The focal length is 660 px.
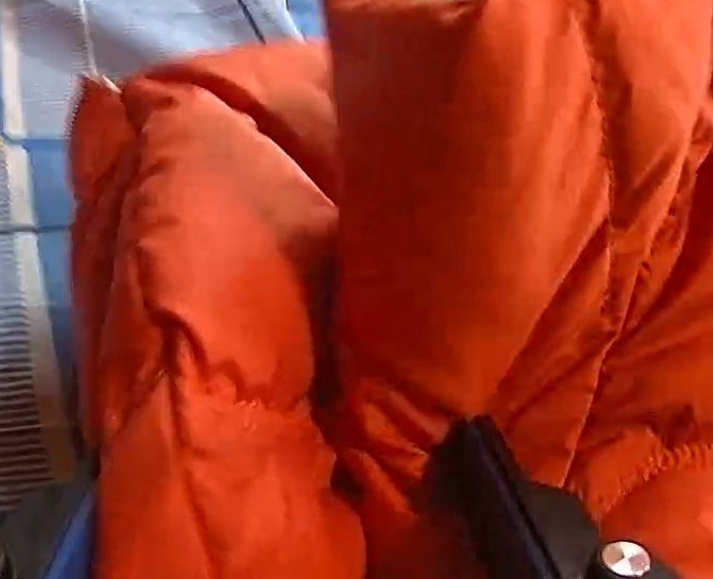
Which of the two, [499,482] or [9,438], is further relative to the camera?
[9,438]

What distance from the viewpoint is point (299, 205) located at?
121 millimetres

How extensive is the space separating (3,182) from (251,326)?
0.164 metres

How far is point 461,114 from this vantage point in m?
0.096

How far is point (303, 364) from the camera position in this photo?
10.9 cm

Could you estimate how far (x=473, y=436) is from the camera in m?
0.103

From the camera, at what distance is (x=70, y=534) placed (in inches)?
3.13

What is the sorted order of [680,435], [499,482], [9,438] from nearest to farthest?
[499,482], [680,435], [9,438]

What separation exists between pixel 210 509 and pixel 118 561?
15 millimetres

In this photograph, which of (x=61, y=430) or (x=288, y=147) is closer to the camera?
(x=288, y=147)

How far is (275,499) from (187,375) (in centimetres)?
2.3

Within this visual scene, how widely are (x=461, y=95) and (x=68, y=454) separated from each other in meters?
0.139

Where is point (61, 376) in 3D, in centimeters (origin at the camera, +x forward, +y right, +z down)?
(17.8, -8.6, 2.6)

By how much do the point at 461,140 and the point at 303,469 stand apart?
5.6cm

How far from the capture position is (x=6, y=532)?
0.077 metres

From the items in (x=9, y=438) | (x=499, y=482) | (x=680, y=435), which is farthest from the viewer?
(x=9, y=438)

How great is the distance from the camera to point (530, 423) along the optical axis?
0.114 m

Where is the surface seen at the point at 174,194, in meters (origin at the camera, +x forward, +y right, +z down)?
(0.112, -0.032, -0.017)

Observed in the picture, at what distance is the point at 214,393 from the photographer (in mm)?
97

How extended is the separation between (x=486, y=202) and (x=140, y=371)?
0.059m

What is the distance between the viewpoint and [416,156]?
0.332 ft

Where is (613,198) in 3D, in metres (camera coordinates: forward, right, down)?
(0.108, 0.045, -0.016)

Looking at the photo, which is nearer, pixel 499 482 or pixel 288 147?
pixel 499 482
